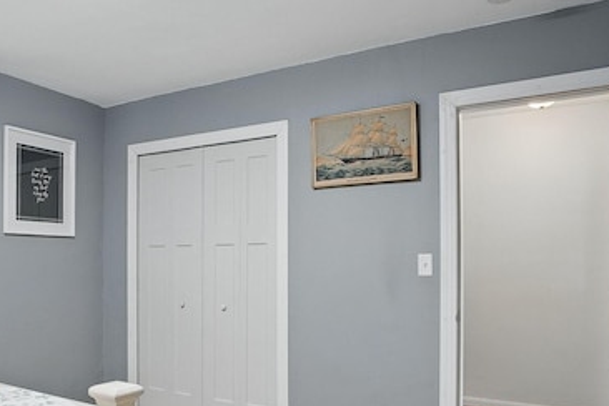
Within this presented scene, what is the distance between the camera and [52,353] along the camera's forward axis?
11.0ft

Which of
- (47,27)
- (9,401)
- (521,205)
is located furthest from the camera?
(521,205)

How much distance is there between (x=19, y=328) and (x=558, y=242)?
13.5 feet

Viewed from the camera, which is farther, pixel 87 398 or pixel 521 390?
pixel 521 390

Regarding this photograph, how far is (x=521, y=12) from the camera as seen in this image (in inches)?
114

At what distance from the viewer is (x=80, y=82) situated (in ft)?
11.5

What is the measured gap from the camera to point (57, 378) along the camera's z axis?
3.38 metres

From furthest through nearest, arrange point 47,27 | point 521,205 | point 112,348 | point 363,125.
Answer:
point 521,205, point 112,348, point 363,125, point 47,27

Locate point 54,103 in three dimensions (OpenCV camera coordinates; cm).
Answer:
(-180, -71, 361)

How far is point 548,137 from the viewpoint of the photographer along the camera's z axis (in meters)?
4.61

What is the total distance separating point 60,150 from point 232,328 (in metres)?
1.78

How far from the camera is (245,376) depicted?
3.38 metres

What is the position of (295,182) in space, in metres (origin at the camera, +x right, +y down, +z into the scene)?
(-0.08, -0.12, 3.35)

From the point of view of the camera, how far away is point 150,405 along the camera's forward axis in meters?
3.67

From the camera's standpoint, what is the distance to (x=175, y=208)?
3.72 meters

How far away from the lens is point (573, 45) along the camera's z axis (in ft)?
9.33

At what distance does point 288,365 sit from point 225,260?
0.82 meters

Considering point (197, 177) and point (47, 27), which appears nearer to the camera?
point (47, 27)

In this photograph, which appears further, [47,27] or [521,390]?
[521,390]

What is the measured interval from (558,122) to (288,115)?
2376mm

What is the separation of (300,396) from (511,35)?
2.29 m

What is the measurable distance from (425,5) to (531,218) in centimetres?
248

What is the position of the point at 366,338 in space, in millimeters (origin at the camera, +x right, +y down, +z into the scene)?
(346, 788, 3047)
